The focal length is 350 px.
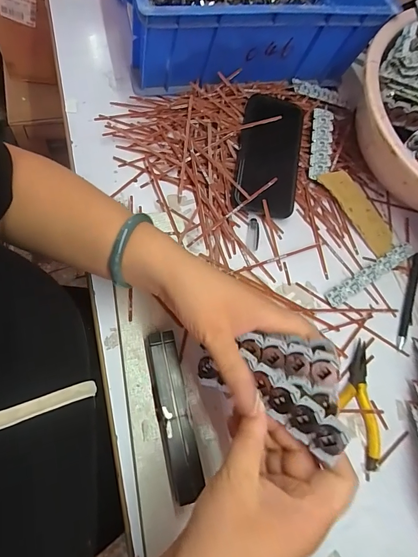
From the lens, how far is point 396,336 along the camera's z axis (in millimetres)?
453

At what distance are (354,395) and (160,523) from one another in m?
0.230

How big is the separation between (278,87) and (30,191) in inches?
15.37

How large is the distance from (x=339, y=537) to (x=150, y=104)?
527 mm

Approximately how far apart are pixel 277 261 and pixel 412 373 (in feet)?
0.629

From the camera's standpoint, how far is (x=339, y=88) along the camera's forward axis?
0.552 metres

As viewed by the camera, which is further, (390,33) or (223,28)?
(390,33)

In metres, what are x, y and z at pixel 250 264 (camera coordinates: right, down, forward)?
(0.047, -0.020, 0.425)

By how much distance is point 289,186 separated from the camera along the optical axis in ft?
1.451

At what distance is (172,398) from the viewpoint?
33.3cm

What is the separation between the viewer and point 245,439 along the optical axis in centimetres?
26.2

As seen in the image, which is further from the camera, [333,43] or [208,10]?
[333,43]

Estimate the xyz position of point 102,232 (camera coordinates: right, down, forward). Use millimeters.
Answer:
(-96, -43, 297)

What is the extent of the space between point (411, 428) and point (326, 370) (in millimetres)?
219

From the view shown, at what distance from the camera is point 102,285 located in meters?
0.369

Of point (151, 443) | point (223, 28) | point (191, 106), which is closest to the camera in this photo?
point (151, 443)

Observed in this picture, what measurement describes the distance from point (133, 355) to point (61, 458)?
0.126 meters

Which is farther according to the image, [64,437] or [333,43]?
[333,43]

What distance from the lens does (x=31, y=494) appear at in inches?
13.22

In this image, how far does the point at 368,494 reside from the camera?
1.290ft

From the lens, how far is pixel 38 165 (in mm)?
299

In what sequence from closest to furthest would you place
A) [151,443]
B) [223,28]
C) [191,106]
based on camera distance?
[151,443], [223,28], [191,106]

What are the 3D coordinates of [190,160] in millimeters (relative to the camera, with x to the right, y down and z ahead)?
(-26, -155, 432)
